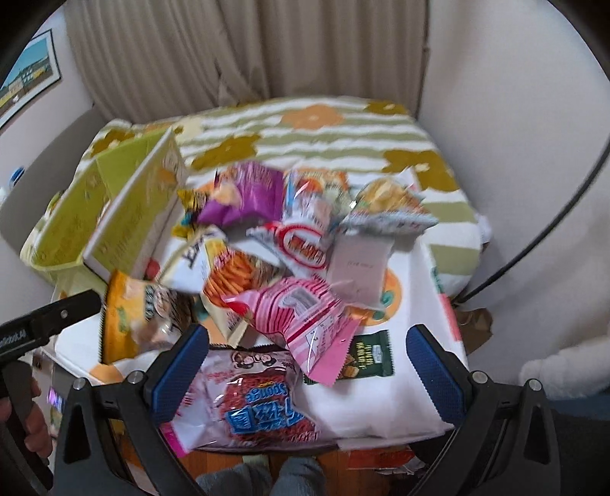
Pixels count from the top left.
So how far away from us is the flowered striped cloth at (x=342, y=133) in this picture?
roughly 82.7 cm
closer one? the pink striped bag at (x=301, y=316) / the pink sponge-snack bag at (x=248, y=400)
the pink sponge-snack bag
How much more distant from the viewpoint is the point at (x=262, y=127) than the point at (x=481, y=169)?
roughly 22.6 cm
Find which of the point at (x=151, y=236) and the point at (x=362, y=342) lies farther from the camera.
the point at (x=151, y=236)
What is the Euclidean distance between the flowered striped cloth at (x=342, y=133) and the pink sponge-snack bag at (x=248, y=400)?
roughly 92.9 cm
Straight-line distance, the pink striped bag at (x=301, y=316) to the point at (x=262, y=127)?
roughly 95.1 cm
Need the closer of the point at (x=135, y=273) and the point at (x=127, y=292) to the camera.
the point at (x=127, y=292)
